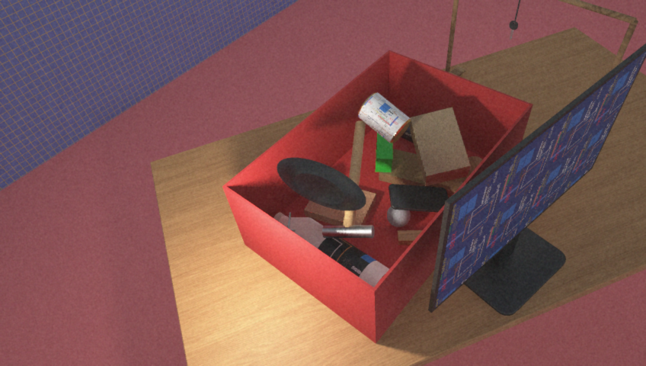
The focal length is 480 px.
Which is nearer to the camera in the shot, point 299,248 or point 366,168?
point 299,248

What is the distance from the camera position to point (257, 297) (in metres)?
1.073

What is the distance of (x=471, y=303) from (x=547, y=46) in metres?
1.007

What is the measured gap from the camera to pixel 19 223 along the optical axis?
249.4 cm

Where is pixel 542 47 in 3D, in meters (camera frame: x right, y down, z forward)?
(0.730, -0.451, 1.587)

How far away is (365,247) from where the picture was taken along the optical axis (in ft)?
3.709

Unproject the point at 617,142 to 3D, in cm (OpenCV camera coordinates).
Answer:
(79.1, -11.0, 127.9)

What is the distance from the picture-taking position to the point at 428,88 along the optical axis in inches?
49.77

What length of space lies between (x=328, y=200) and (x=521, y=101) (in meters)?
0.513

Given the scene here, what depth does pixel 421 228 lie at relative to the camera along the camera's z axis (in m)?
1.151

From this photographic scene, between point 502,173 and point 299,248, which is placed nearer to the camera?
point 502,173

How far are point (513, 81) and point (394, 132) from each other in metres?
0.610

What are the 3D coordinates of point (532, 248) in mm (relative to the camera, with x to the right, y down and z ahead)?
(476, 148, 1079)

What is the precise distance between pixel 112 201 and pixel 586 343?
90.80 inches

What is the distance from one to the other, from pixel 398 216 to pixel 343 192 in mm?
169

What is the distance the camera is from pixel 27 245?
2391 mm

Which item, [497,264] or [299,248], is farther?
[497,264]

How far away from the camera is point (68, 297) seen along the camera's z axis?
2168 millimetres

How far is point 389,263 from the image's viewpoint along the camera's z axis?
1.096m

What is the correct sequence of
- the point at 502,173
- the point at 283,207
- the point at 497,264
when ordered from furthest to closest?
the point at 283,207 > the point at 497,264 > the point at 502,173

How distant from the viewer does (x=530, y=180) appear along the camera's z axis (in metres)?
0.817

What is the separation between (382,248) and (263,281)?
0.946 ft

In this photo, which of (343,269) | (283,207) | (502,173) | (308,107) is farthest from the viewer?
(308,107)
